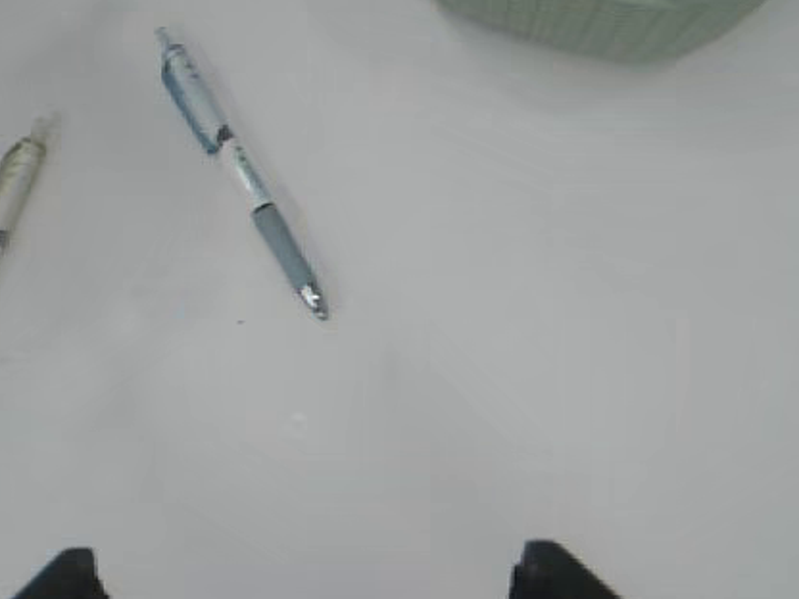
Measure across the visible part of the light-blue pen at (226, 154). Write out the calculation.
Actual span ≈ 15.1 cm
Edges: (157, 38), (325, 318)
Span in the image = √((325 - 157)² + (318 - 38)²) = 327 px
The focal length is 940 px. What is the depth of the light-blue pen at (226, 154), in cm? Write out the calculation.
Distance = focal length · actual span / span in the image = 940 · 15.1 / 327 = 43.4 cm
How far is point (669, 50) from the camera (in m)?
0.385
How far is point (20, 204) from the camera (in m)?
0.423
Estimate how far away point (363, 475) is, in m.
0.404
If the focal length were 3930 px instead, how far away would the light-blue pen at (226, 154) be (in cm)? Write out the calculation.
Distance = focal length · actual span / span in the image = 3930 · 15.1 / 327 = 181.5 cm
